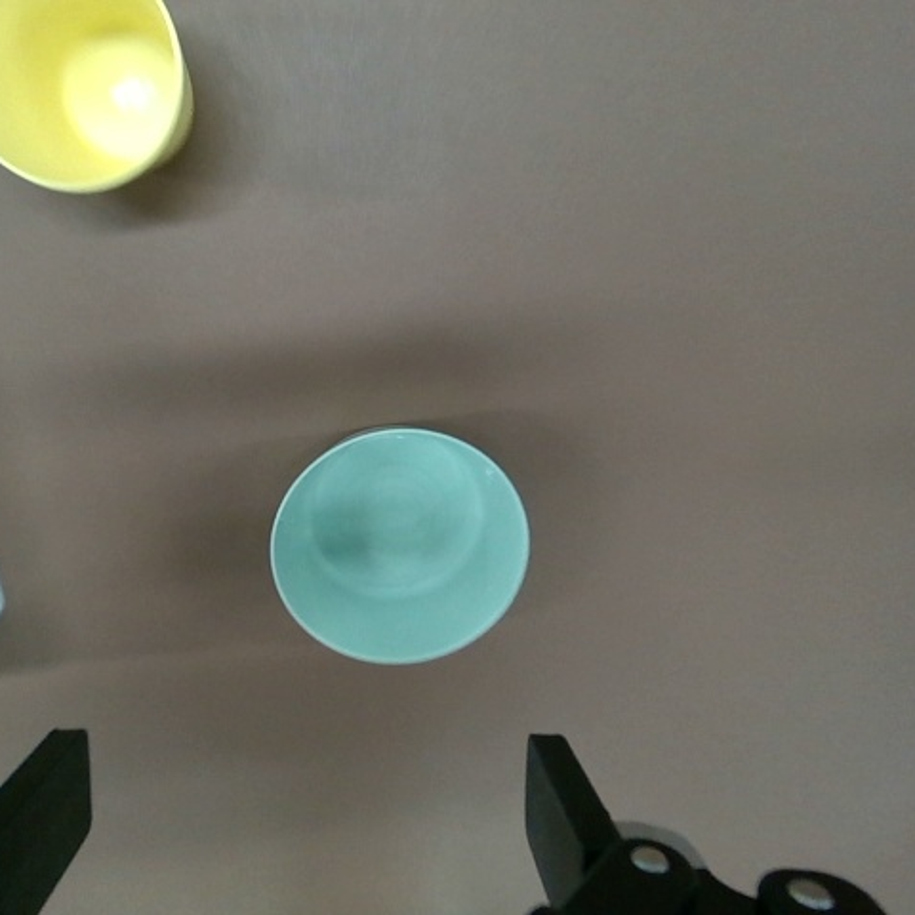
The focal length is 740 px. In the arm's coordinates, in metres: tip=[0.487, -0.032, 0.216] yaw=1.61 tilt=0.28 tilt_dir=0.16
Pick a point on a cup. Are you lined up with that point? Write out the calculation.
Cup: pixel (401, 534)
Going straight down, the gripper lands at: (320, 435)
Offset right in the image ≈ 0.040 m
Offset up in the image ≈ -0.056 m
Image right, in the arm's axes = (cos(yaw), sin(yaw)) = (cos(1.61), sin(1.61)) = (-0.039, 0.999)
Image up, in the arm's axes = (-sin(yaw), cos(yaw)) = (-0.999, -0.039)
Move = offset right · image right + offset up · image up = 0.040 · (-0.039, 0.999) + (-0.056) · (-0.999, -0.039) = (0.054, 0.042) m
Target = tip + move = (0.487, -0.032) + (0.054, 0.042) = (0.541, 0.010) m
Length of the move = √(0.054² + 0.042²) = 0.068 m
Lined up (within 0.02 m)? 0.068 ≥ 0.02, so no
